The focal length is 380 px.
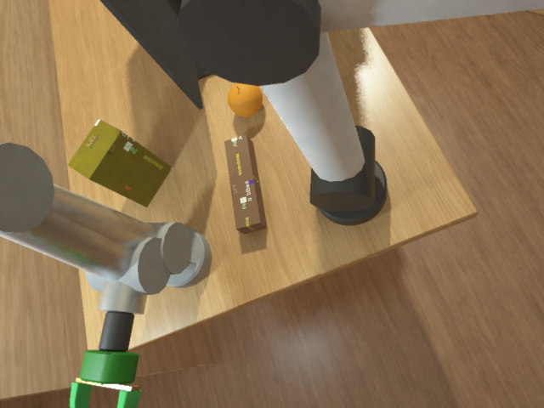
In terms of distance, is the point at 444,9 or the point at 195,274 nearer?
the point at 444,9

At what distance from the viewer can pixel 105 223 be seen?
0.49 m

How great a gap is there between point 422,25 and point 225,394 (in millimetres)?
1762

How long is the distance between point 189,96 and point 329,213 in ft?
1.03

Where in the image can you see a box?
[245, 185]

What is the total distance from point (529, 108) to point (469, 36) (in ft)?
1.33

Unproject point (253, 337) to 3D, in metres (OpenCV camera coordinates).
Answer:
(-0.072, 0.527, 1.501)

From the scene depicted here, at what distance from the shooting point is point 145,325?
71.4cm

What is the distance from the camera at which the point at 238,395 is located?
1.45m

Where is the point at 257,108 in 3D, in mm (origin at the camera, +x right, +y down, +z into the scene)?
(-29, -188, 751)

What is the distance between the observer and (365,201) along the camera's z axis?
0.55m

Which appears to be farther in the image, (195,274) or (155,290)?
(195,274)

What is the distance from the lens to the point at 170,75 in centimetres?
61.0

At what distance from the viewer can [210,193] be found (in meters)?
0.76

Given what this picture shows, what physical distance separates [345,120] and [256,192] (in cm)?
30.4

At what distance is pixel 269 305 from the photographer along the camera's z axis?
59.90 inches

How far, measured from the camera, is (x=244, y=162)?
712mm

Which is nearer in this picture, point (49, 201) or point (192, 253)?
point (49, 201)
